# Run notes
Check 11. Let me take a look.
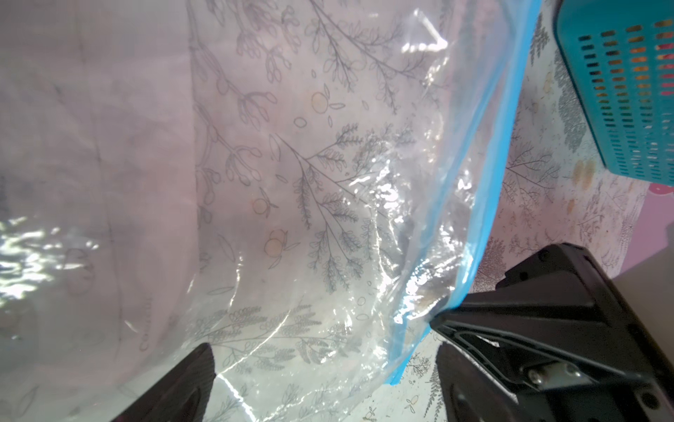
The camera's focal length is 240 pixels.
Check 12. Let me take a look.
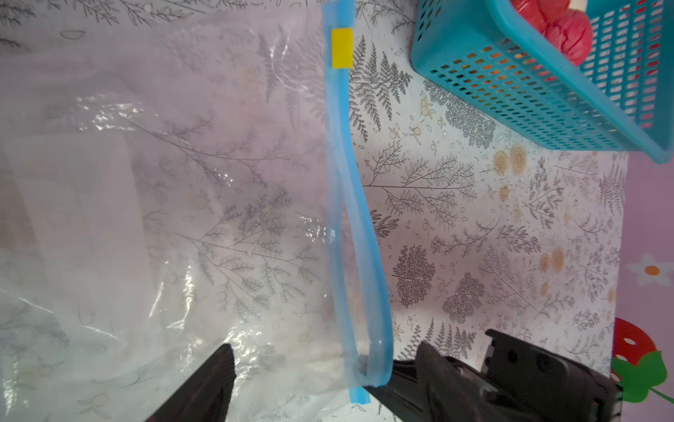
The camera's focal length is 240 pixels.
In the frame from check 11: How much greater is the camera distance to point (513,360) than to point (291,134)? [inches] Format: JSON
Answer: {"answer_in": 1.2}
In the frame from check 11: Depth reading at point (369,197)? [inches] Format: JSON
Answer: {"answer_in": 5.5}
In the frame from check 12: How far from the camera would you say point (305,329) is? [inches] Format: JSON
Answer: {"answer_in": 8.2}
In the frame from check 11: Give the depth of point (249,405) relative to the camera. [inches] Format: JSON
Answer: {"answer_in": 4.9}
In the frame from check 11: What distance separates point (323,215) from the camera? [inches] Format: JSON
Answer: {"answer_in": 5.0}
